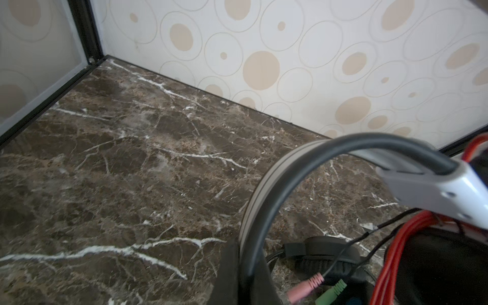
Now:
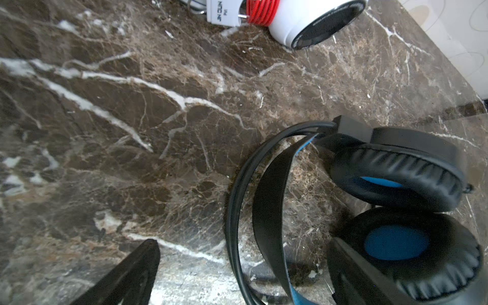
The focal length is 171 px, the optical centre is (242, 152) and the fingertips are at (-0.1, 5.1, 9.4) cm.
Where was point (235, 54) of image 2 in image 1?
[224, 204]
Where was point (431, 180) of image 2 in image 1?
[340, 271]
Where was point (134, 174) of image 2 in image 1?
[178, 296]
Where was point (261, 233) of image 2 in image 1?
out of view
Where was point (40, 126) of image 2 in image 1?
[135, 280]
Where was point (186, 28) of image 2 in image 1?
[197, 201]
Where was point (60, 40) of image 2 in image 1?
[143, 230]
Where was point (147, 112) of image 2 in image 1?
[183, 255]
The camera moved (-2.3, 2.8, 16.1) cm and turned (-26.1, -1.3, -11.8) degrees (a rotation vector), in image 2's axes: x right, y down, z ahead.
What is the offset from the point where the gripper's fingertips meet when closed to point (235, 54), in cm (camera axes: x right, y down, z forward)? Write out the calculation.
In image 1: (224, 204)
Lens distortion: small, but non-square pixels can throw off triangulation
Estimated depth ≈ 17.7 cm
Right of the camera ≈ -0.6 cm
Down from the camera ≈ -9.5 cm
Offset = (right, down, depth) - fingertips = (-0.6, -9.5, 17.7) - (-0.1, 5.1, 9.4) = (-0.5, -14.6, 8.3) cm
Between the fingers? no
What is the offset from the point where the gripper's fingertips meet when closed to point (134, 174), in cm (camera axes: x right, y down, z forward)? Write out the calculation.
In image 1: (178, 296)
Lens distortion: small
Without the rotation = (178, 296) rotated by (26.1, 1.3, 11.8) degrees = (179, 183)
Shift in x = 179 - 134 = 45 px
Pixels from centre = 179 - 242 = -63 px
Depth = (focal length · move right - pixels from centre · move ahead) / shift = (171 · (-2.3) - (-63) · 16.1) / 45 = (-393.3 - (-1014.3)) / 45 = 621 / 45 = 13.8 cm
Right of the camera = (x - centre x) · depth / focal length = (134 - 242) · 13.8 / 171 = -8.7 cm
Down from the camera = (y - centre y) · depth / focal length = (174 - 152) · 13.8 / 171 = 1.8 cm
Offset = (right, down, depth) - fingertips = (-8.7, 1.8, 13.8) - (-0.1, 5.1, 9.4) = (-8.6, -3.3, 4.4) cm
Between the fingers? no
